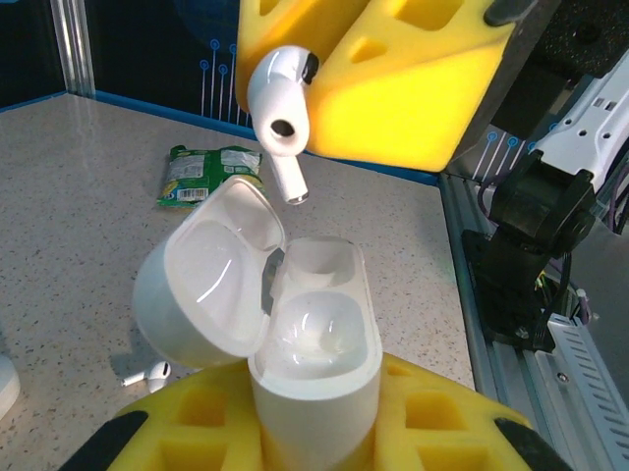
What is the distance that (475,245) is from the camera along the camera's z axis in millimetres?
502

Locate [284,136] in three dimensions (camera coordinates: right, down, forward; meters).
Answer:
(-0.005, -0.018, 0.069)

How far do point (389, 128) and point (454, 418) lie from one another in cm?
5.3

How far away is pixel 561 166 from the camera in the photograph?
0.357 m

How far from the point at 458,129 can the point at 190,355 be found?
0.218 ft

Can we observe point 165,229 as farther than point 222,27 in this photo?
No

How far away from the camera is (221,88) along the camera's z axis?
0.720 m

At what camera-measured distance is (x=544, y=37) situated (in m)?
0.108

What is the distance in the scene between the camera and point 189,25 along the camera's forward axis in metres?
0.672

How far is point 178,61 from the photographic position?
70.9cm

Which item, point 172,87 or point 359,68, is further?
point 172,87

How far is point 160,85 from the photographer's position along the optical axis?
0.742 meters

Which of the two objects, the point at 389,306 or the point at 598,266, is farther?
the point at 598,266

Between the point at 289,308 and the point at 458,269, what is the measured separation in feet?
1.433

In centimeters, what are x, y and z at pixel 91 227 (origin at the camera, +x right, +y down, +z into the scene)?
(-23.6, -0.8, 40.3)

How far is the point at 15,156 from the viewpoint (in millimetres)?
490

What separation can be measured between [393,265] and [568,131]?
0.714 ft

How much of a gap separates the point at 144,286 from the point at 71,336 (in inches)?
11.44

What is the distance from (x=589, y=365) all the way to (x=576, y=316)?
0.264ft

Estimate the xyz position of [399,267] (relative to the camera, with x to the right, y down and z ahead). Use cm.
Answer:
(9.9, 3.8, 44.5)

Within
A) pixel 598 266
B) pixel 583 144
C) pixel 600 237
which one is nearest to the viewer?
pixel 583 144

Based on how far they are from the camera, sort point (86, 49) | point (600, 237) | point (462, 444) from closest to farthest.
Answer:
1. point (462, 444)
2. point (600, 237)
3. point (86, 49)

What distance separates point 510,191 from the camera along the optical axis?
0.376 m
